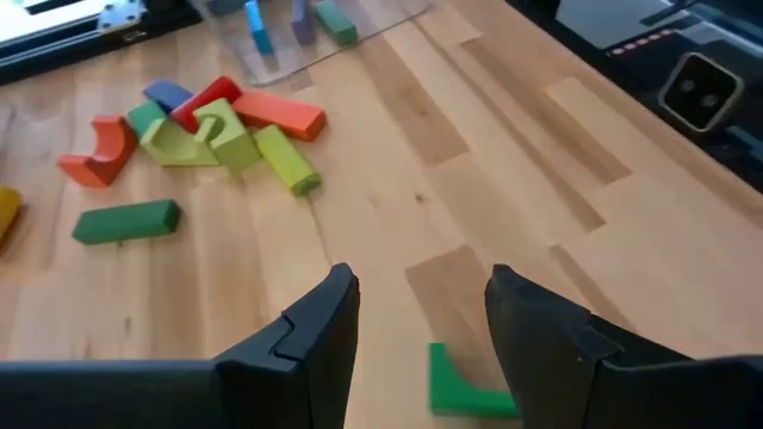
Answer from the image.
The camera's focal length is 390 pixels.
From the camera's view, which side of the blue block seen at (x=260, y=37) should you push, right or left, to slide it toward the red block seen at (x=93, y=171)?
right
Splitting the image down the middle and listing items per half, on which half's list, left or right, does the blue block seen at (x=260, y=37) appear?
left
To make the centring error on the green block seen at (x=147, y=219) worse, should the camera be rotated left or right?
right
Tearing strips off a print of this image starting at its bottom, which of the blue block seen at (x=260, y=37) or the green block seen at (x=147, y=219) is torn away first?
the green block
